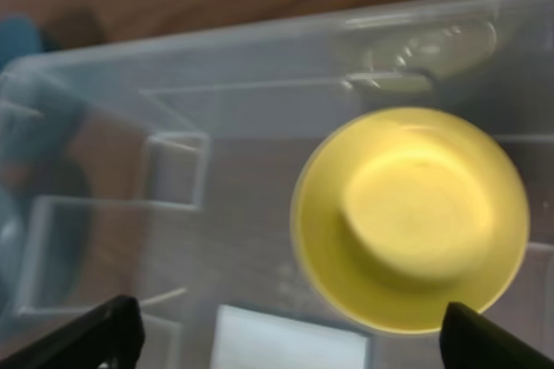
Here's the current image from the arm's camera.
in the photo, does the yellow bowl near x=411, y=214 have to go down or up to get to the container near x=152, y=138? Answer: up
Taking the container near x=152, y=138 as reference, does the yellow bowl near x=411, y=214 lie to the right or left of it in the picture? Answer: right
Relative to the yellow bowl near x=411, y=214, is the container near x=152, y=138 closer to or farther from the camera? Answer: farther
